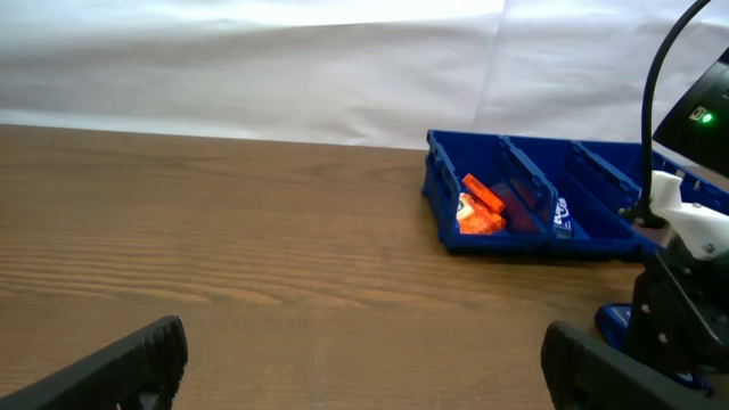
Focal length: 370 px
Compared with the jaws, the orange candies at x=478, y=205 are off to the right.
Distance from the fingertips to the tray at x=547, y=232: 12.8 inches.
Depth-wise, along the approach, the orange candies at x=478, y=205 lie in front of the fingers by 12.4 inches.
